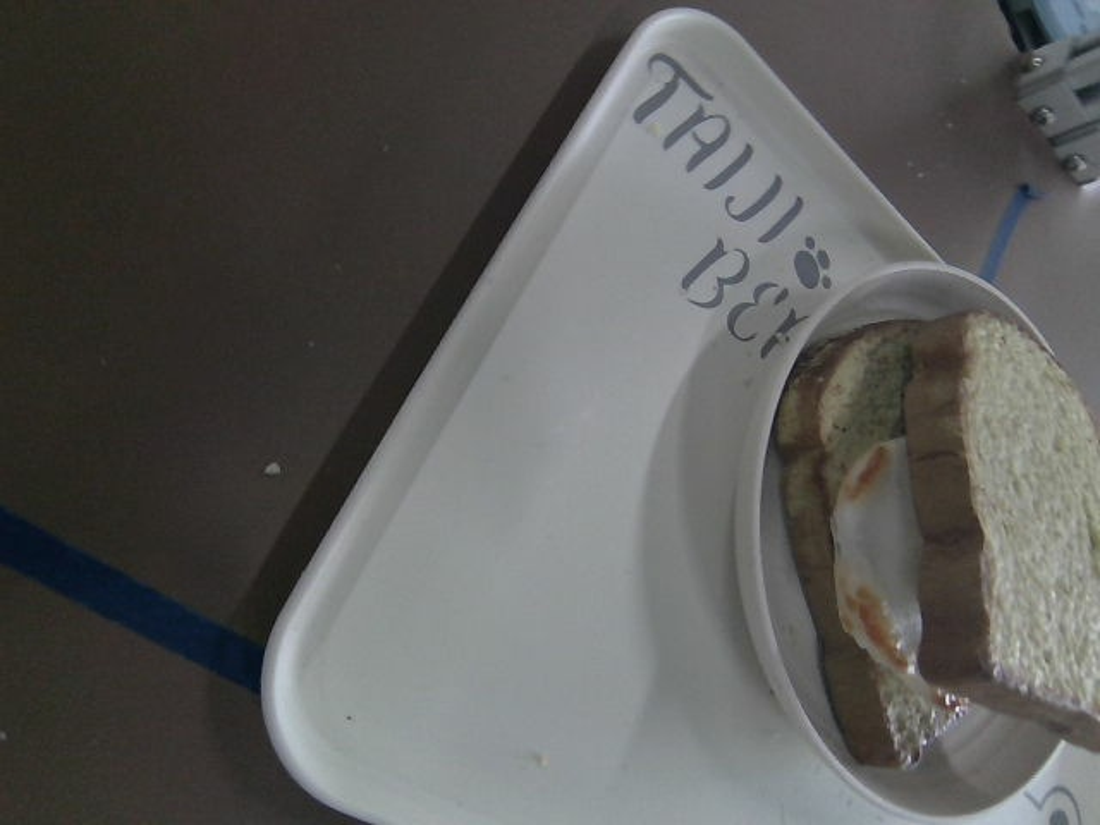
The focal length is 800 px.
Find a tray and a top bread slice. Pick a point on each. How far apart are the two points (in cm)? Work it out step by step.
Tray: at (509, 643), depth ≈ 21.8 cm
Top bread slice: at (999, 425), depth ≈ 25.5 cm
Difference across the image ≈ 16.6 cm
Depth difference = 25.5 - 21.8 = 3.7 cm
Total distance = √(difference across the image² + depth difference²) = √(16.6² + 3.7²) = 17.0 cm
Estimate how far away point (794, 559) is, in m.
0.272
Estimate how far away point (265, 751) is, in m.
0.187
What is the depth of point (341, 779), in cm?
18.9
